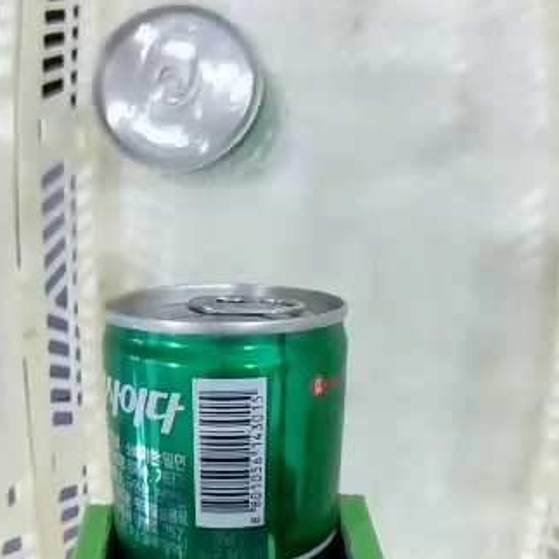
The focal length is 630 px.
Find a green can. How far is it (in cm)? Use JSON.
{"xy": [224, 372], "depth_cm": 11.1}
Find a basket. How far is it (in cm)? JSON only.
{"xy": [520, 156], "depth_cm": 27.1}
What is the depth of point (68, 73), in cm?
25.8
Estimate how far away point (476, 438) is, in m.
0.309
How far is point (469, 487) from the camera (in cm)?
31.6
